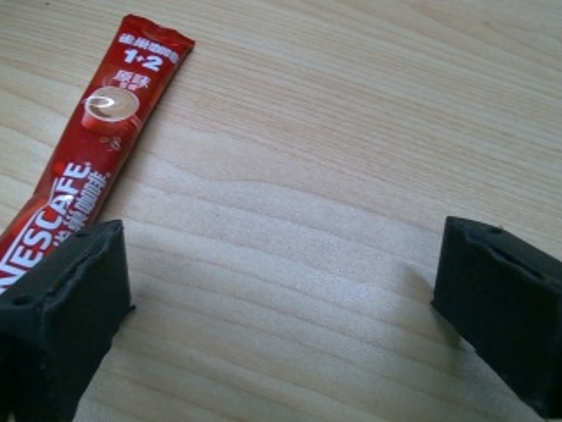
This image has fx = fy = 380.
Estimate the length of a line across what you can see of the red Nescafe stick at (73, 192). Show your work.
Actual size ≈ 1.8 cm
Edge pixels: (44, 174), (99, 208)
Size in pixels = sqrt((99 - 44)^2 + (208 - 174)^2) = 65 px
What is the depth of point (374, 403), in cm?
9.0
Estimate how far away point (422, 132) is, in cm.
12.8
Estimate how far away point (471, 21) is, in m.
0.156
